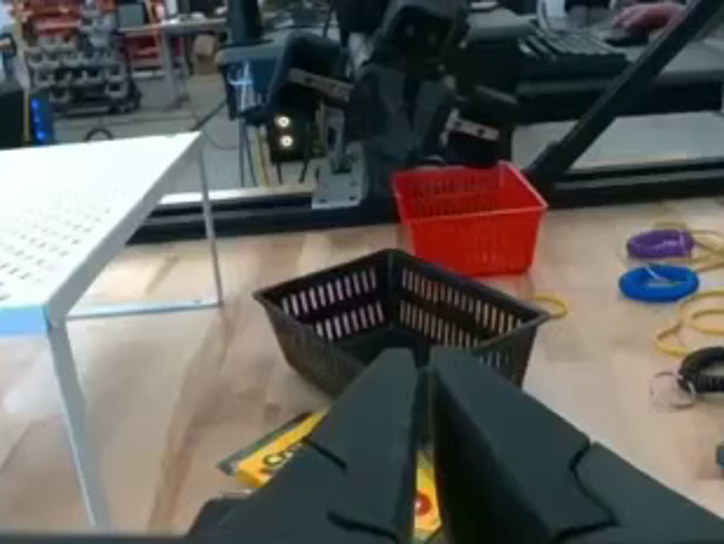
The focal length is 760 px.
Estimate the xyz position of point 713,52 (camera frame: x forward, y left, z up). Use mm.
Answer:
(1032, -483, 302)

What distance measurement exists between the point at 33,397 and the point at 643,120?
2.871 ft

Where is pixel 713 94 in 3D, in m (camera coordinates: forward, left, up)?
(1.038, -0.484, 0.244)

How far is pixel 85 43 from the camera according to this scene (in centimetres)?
377.6

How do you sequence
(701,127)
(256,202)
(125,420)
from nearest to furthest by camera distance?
(125,420)
(256,202)
(701,127)

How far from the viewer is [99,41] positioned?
12.383 feet

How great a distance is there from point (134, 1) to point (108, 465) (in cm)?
376.0

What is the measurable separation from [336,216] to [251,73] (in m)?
0.46

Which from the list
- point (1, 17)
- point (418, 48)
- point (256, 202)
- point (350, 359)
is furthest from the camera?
point (1, 17)

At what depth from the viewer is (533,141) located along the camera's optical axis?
1122 millimetres

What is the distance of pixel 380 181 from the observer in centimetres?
76.8

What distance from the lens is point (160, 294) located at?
2.118ft

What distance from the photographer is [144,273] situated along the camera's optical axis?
69.2 cm

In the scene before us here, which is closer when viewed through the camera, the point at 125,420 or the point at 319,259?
the point at 125,420

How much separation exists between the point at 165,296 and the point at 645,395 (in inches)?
15.29

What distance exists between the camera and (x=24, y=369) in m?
0.54

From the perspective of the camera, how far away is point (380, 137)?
0.54 metres

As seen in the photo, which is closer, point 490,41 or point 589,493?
point 589,493

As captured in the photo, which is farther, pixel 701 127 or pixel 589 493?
pixel 701 127

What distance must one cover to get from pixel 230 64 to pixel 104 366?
2.347 ft

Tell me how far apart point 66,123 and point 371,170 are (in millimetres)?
3443

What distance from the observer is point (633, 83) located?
2.345ft

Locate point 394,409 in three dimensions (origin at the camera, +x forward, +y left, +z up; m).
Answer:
(0.084, -0.004, -0.015)
